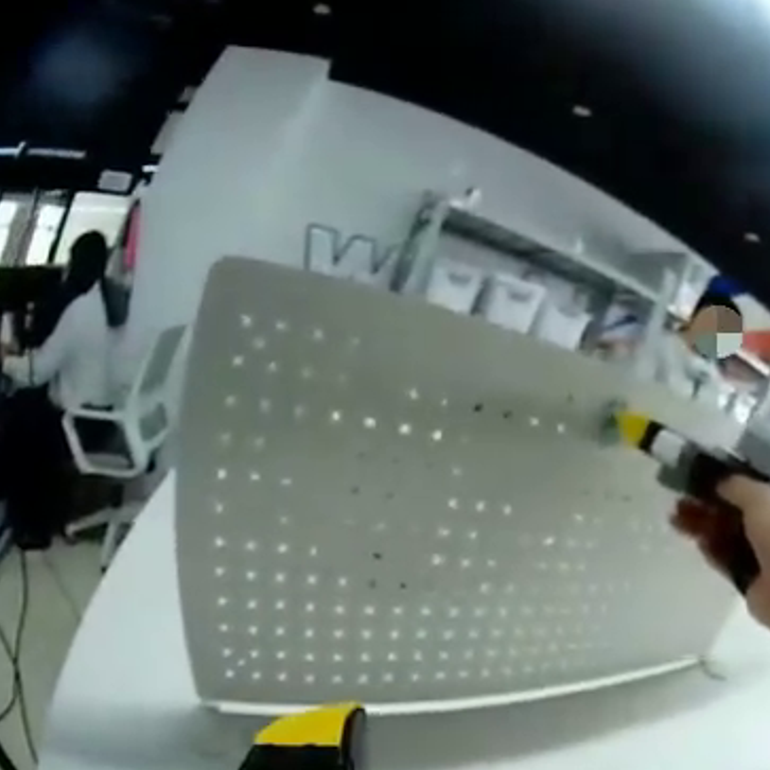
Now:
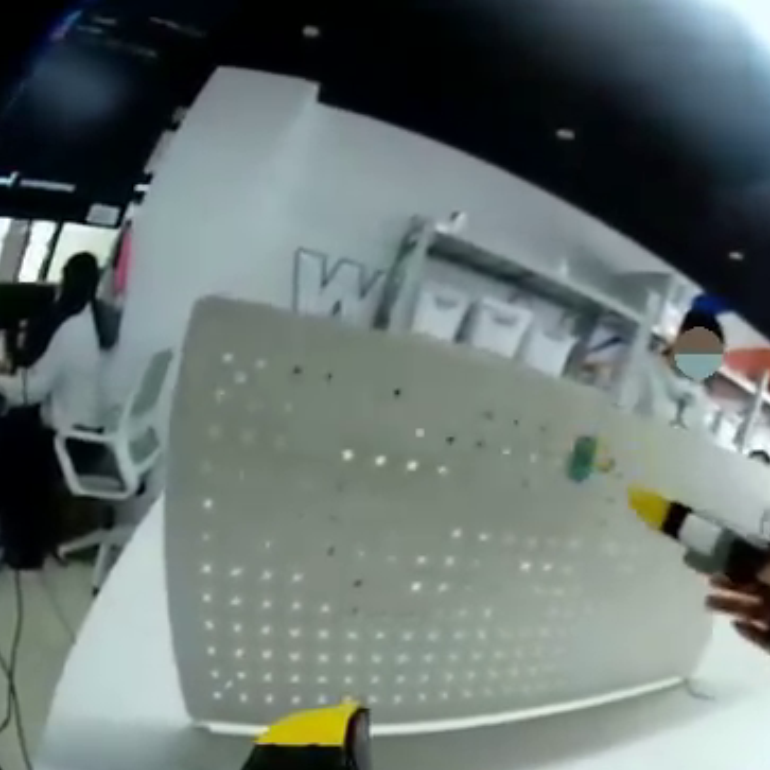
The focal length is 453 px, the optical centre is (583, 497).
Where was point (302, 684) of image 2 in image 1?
[317, 662]
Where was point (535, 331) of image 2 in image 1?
[549, 308]
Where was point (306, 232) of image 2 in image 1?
[318, 208]
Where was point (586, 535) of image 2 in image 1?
[610, 510]
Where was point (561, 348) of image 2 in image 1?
[575, 325]
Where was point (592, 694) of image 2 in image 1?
[609, 673]
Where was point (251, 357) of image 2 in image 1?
[270, 319]
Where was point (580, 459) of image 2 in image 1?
[606, 432]
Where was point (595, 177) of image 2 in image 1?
[610, 155]
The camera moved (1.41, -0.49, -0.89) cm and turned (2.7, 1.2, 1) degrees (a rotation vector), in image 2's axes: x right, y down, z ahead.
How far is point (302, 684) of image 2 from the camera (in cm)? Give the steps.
In image 1: (317, 662)
Lens distortion: too large to triangulate
Depth by eye ≈ 32.1 cm
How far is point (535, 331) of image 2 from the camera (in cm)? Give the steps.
In image 1: (549, 308)
Lens distortion: too large to triangulate
Depth by eye ≈ 231.2 cm
